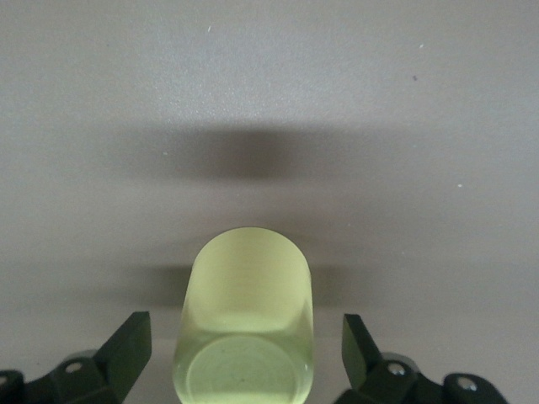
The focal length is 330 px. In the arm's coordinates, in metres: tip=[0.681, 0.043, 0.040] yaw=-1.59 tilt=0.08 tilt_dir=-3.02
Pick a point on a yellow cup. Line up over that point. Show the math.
Yellow cup: pixel (244, 324)
Going straight down, the gripper lands at: (250, 321)
Error right in the picture ≈ 0.000 m
Error up in the picture ≈ 0.022 m
Picture right, in the arm's axes = (cos(yaw), sin(yaw)) = (cos(-1.59), sin(-1.59)) = (-0.019, -1.000)
Picture up, in the arm's axes = (-sin(yaw), cos(yaw)) = (1.000, -0.019)
Move = error right * picture right + error up * picture up = 0.000 * (-0.019, -1.000) + 0.022 * (1.000, -0.019) = (0.022, 0.000) m
Target = tip + move = (0.681, 0.043) + (0.022, 0.000) = (0.703, 0.043) m
Distance to move = sqrt(0.022^2 + 0.000^2) = 0.022 m
Lined up before the move (within 0.02 m)? 0.022 >= 0.02, so no
